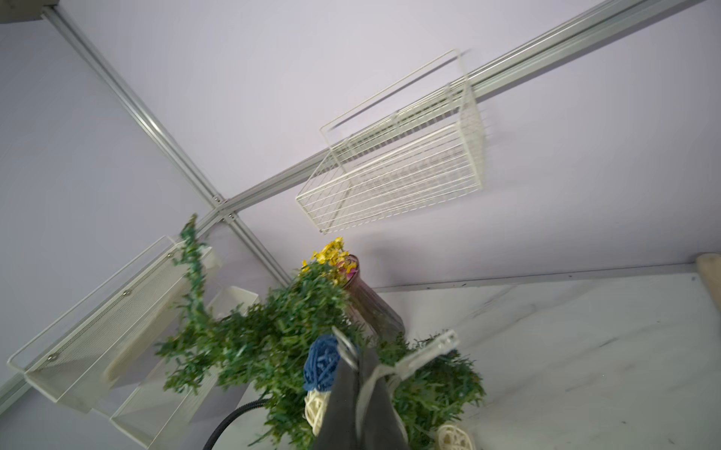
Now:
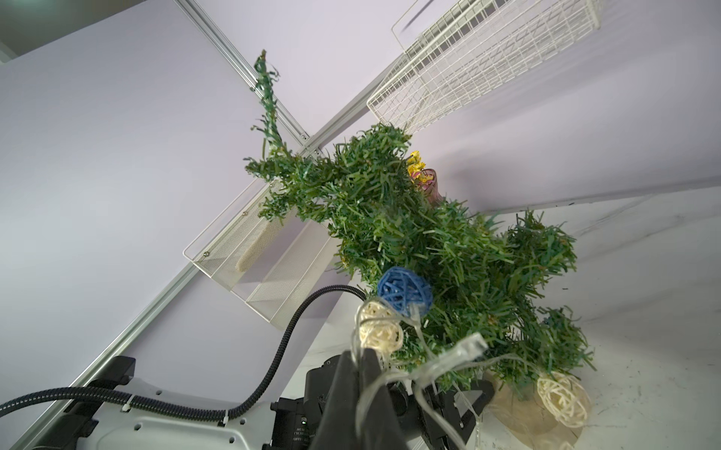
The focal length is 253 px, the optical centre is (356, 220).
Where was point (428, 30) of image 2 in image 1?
[353, 137]
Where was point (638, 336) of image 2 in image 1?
[522, 417]
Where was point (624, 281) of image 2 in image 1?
[507, 362]
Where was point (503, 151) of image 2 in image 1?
[413, 238]
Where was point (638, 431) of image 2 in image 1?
out of view
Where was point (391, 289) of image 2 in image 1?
moved
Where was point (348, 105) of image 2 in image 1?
[272, 179]
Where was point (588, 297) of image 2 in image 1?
[484, 379]
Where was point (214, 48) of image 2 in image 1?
[109, 92]
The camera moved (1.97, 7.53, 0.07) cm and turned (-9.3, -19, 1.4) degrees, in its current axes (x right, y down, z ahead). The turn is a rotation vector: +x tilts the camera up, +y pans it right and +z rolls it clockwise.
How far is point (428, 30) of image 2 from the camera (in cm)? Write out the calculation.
Match in image 1: (353, 137)
Lens distortion: small, but non-square pixels can throw off triangulation
Depth ≈ 42.4 cm
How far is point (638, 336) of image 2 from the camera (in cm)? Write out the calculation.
Match in image 1: (522, 417)
Lens distortion: small, but non-square pixels can throw off triangulation
Depth ≈ 30.8 cm
